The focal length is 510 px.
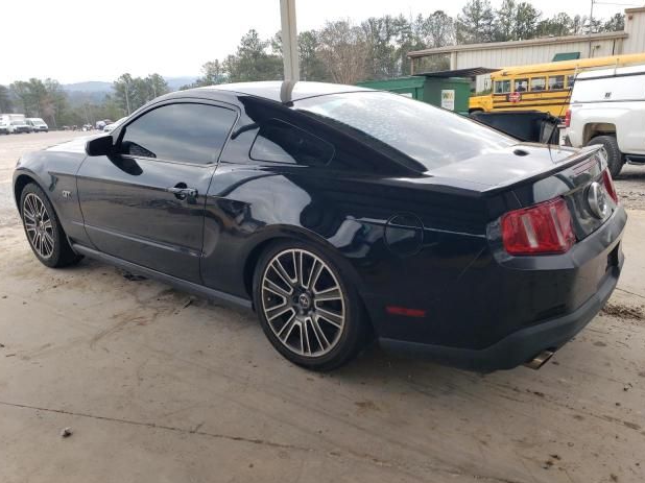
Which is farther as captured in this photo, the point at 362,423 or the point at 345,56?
the point at 345,56

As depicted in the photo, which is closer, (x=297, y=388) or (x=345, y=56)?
(x=297, y=388)

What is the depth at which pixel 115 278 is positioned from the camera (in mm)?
4195

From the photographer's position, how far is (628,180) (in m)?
8.45

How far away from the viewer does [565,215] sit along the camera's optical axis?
212 centimetres

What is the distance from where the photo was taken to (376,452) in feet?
6.98

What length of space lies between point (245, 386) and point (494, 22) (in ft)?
185

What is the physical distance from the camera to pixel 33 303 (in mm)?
3744

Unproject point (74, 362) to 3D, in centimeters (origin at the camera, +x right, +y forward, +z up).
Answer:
(-140, 290, -68)

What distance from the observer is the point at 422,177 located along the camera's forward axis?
7.29ft

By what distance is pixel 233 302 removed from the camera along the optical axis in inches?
115

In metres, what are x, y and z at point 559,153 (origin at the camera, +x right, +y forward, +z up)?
(1.19, 2.58, 0.44)

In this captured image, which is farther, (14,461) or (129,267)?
(129,267)

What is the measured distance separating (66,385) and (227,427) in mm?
980

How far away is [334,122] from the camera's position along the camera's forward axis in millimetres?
2600

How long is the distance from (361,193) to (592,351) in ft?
5.31

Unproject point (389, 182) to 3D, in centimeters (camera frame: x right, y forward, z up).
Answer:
(29, 224, 26)

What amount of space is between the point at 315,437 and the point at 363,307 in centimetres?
61

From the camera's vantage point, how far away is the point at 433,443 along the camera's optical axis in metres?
2.17

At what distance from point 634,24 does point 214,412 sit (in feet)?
102

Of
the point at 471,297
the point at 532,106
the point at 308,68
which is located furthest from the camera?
the point at 532,106

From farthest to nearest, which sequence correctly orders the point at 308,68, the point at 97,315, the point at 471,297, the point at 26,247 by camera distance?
the point at 308,68 → the point at 26,247 → the point at 97,315 → the point at 471,297

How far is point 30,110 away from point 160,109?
83816mm
